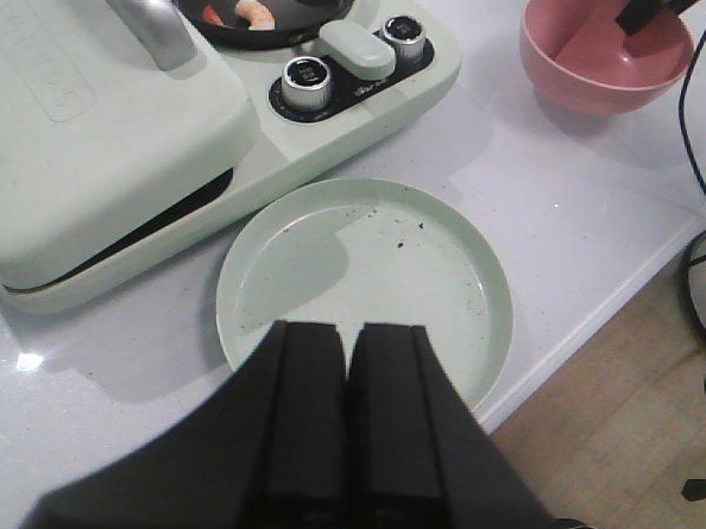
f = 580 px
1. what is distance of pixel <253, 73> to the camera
roughly 16.0 inches
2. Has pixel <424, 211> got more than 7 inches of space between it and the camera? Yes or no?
yes
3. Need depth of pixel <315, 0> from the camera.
roughly 17.9 inches
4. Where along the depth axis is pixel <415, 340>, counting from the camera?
roughly 4.3 inches
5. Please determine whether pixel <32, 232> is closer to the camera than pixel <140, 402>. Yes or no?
yes
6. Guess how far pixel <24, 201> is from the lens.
roughly 11.4 inches
